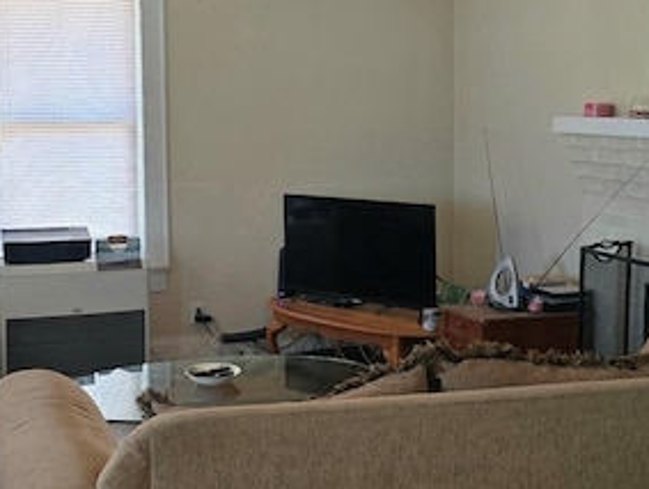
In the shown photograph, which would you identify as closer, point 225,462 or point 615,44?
point 225,462

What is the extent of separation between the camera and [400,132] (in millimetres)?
5438

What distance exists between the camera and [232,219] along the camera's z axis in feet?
16.9

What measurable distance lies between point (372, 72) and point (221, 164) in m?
0.99

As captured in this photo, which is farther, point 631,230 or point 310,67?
point 310,67

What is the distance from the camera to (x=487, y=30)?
517cm

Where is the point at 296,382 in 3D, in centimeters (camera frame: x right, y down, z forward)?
(-10, 47, 337)

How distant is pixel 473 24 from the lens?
529 cm

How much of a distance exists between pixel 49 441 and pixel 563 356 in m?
1.07

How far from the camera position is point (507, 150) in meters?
5.06

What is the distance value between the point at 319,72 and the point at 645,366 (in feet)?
11.1

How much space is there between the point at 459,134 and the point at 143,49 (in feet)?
6.07

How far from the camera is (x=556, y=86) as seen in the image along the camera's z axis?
4618mm

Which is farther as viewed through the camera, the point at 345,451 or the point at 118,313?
the point at 118,313

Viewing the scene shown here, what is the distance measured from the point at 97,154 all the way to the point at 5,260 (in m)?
0.74

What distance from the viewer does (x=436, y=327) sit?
4.45 metres

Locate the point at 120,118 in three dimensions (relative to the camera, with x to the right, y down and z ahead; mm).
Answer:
(-1052, -650, 4885)

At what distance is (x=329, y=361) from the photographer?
145 inches

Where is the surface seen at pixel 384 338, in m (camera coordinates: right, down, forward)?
(0.26, 0.43, 4.49)

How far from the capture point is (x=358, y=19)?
5257 mm

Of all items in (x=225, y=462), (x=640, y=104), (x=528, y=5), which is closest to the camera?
(x=225, y=462)

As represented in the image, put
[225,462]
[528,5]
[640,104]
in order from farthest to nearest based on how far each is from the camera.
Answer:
1. [528,5]
2. [640,104]
3. [225,462]

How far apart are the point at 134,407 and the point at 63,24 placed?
2.41 meters
